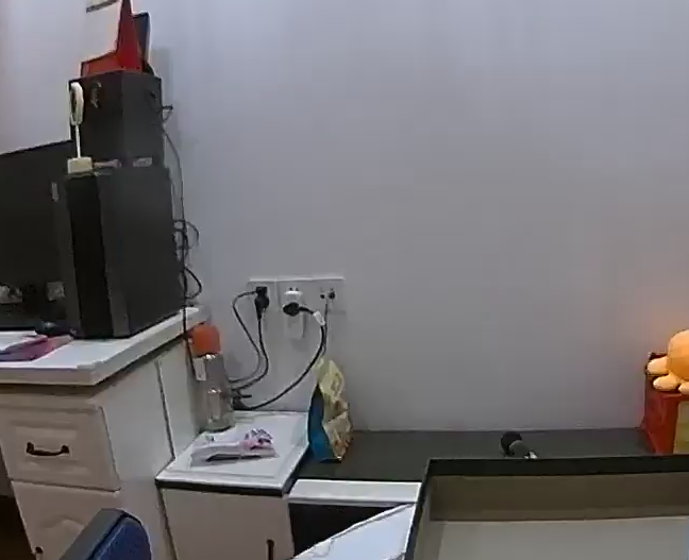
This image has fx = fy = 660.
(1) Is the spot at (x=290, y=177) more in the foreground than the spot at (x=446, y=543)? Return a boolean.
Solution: False
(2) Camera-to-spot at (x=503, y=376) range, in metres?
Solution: 1.55
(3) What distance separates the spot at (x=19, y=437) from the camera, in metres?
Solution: 1.23
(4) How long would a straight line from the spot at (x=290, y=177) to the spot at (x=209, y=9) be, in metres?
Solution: 0.50
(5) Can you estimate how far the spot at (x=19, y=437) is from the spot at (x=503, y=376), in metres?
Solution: 1.12
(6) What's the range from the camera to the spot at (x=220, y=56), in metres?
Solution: 1.58
